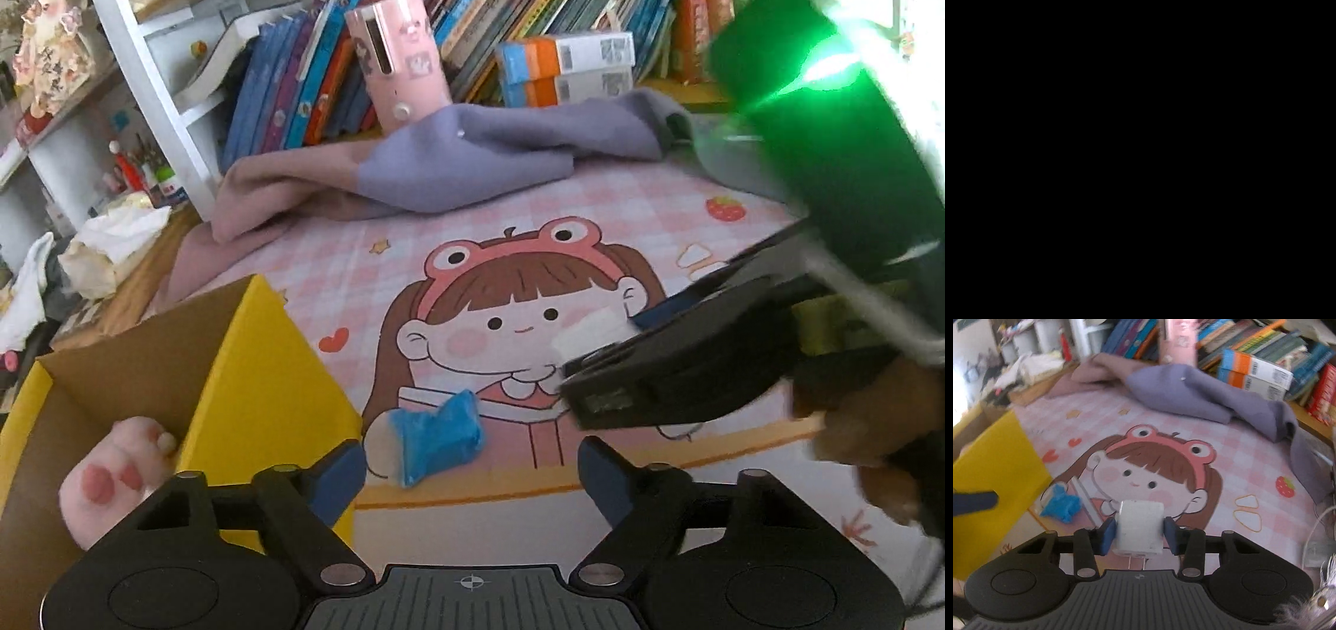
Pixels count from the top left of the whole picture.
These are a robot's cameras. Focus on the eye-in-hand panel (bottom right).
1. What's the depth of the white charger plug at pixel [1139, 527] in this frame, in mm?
It's about 135 mm away.
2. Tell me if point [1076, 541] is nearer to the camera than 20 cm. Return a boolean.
true
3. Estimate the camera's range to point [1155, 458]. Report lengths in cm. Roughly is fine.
Somewhere near 24 cm.
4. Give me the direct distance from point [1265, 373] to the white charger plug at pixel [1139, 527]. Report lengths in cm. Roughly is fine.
Around 35 cm.
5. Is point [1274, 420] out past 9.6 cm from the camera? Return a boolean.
true
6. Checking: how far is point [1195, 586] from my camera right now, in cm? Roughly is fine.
Its depth is about 5 cm.
